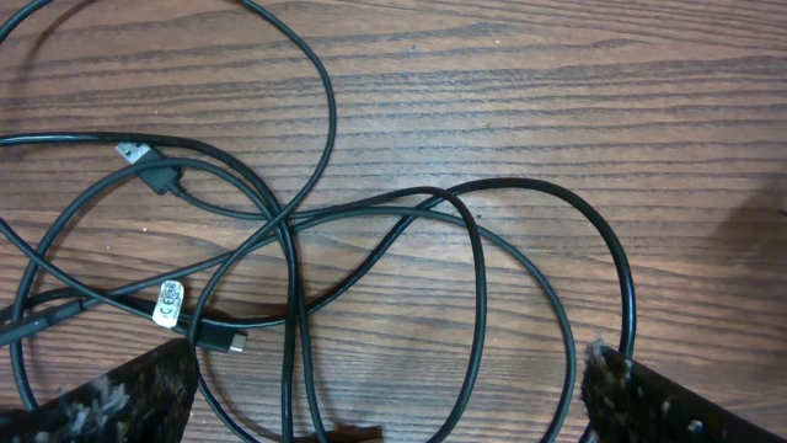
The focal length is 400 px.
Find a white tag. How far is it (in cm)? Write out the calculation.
Pixel: (170, 294)
Opposite edges: (163, 325), (175, 281)
Span in the image = sqrt((175 - 163)^2 + (325 - 281)^2) = 46 px
Physical span ≈ 2.0 cm
Depth = focal length * physical span / span in the image = 400 * 2.0 / 46 = 17.4 cm
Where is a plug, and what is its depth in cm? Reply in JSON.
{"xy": [162, 177], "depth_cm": 19.2}
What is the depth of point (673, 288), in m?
0.216
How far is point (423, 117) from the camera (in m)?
0.208
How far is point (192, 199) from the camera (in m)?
0.196
